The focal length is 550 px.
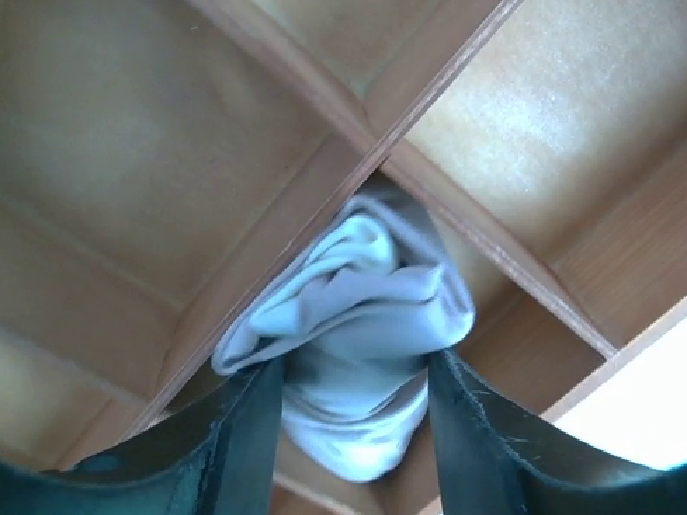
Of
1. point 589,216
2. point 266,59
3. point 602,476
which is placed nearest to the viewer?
point 602,476

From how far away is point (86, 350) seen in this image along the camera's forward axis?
0.447ft

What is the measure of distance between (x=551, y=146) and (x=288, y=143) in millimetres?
76

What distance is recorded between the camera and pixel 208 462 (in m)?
0.077

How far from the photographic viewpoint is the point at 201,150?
15.4 centimetres

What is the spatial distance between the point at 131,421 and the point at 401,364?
0.240 ft

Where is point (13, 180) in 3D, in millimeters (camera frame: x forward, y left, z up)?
(154, 91, 21)

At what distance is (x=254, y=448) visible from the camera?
4.23 inches

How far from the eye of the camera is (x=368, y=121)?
12.7 cm

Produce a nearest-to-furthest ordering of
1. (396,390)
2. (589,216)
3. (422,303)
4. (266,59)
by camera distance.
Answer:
(266,59)
(422,303)
(396,390)
(589,216)

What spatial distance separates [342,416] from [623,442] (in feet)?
0.454

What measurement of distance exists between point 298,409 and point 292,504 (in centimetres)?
8.6

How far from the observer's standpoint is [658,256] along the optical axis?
149 millimetres

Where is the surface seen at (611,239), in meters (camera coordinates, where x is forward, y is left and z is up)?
(0.165, -0.082, 0.006)

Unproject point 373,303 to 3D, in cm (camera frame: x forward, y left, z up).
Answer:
(12.7, -0.7, -1.1)

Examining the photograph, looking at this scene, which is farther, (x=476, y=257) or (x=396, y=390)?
(x=476, y=257)

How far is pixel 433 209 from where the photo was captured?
120mm

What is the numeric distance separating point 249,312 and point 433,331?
0.044 meters

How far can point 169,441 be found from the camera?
0.081 metres

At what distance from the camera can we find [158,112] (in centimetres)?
14.9

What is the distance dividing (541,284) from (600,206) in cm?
5.1

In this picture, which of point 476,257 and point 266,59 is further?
point 476,257

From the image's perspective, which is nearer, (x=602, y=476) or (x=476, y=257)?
(x=602, y=476)
